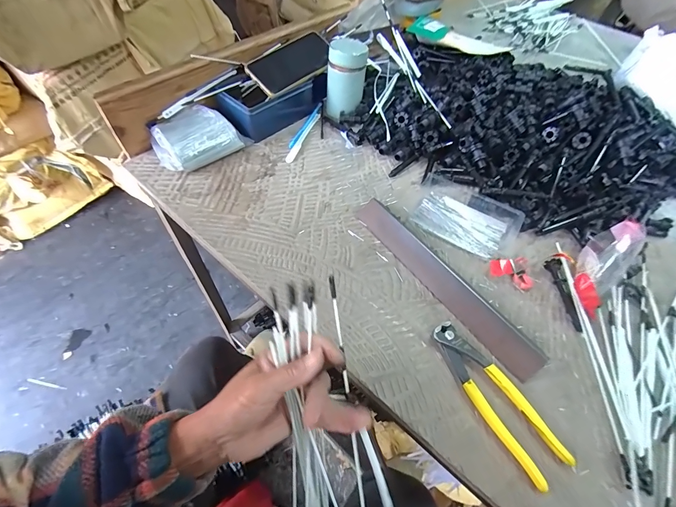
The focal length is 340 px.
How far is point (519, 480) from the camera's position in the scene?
308 millimetres

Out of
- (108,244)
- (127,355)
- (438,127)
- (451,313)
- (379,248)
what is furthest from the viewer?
(108,244)

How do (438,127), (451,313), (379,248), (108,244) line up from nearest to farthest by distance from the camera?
1. (451,313)
2. (379,248)
3. (438,127)
4. (108,244)

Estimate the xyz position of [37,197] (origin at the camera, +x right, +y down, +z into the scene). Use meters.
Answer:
(-1.180, -0.219, 1.328)

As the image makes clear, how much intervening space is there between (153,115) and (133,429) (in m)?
0.451

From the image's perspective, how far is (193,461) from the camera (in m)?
0.267

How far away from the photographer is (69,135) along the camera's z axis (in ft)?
3.966

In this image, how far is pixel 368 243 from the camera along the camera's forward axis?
458 millimetres

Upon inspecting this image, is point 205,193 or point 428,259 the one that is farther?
point 205,193

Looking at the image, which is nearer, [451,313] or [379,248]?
[451,313]

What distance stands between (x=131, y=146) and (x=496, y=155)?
0.586 m

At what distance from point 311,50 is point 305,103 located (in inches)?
3.97

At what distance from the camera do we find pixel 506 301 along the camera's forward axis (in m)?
0.424

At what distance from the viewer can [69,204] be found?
5.040 ft

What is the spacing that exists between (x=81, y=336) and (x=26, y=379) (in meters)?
0.188

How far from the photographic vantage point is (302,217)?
48.0cm

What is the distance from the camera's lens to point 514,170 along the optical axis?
1.763 ft

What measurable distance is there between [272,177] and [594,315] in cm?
47.7

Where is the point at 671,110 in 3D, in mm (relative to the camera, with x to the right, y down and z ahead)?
(555, -239, 563)

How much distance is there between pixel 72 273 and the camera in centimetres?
139.3

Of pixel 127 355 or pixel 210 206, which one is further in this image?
pixel 127 355

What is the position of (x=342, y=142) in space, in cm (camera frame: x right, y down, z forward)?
(0.9, -19.5, 59.1)

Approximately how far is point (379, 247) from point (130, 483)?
345 mm
